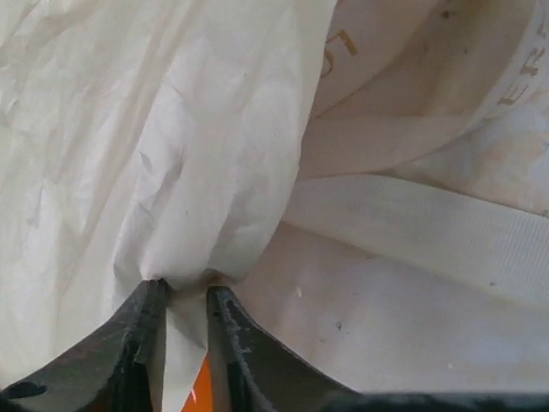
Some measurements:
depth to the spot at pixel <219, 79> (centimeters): 14
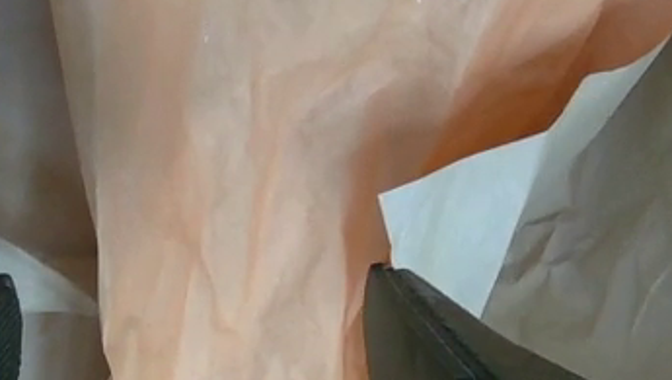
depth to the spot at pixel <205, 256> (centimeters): 19
